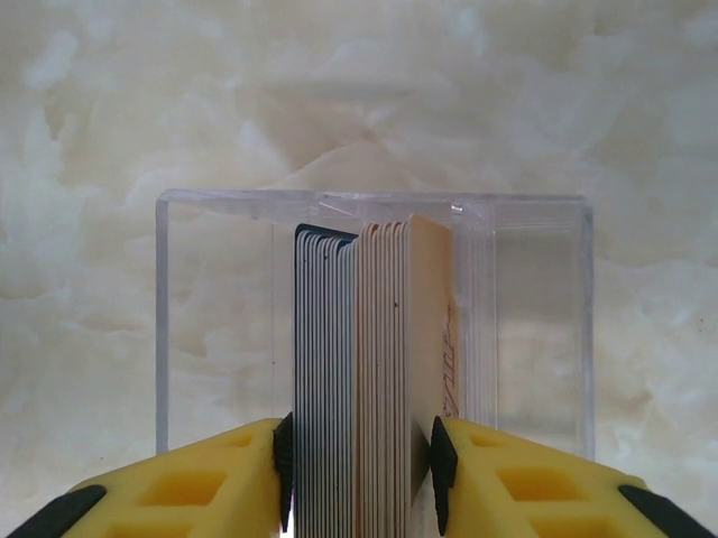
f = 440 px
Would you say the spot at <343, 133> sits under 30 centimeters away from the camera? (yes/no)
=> yes
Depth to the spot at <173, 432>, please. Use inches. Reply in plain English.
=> The range from the camera to the spot at <173, 432> is 6.3 inches.
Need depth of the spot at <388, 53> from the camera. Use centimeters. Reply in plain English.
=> The spot at <388, 53> is at a depth of 15.8 centimeters.
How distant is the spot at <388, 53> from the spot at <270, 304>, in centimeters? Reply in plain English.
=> distance from the spot at <270, 304> to the spot at <388, 53> is roughly 10.0 centimeters
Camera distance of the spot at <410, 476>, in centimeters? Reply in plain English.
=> The spot at <410, 476> has a depth from the camera of 8.4 centimeters.
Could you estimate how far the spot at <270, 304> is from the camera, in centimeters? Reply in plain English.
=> The camera sees the spot at <270, 304> at a depth of 15.9 centimeters.
